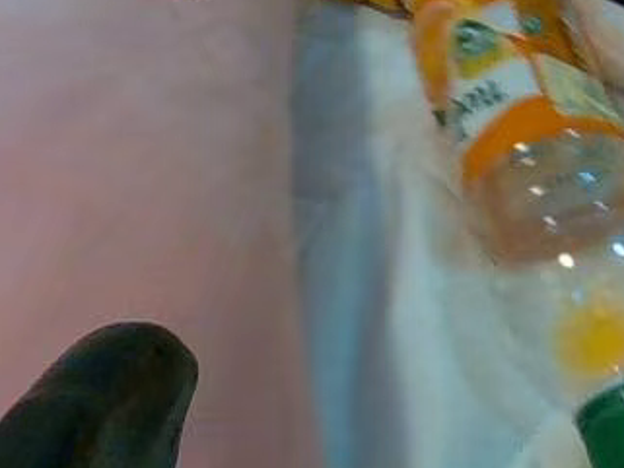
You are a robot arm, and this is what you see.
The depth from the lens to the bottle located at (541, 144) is 215 mm.
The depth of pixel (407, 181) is 275 mm.
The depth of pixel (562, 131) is 217 mm.
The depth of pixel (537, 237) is 214 mm.
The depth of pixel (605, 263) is 209 mm.
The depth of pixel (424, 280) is 242 mm.
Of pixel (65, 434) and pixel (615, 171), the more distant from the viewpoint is pixel (615, 171).
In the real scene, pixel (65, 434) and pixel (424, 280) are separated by 178 mm, point to point.
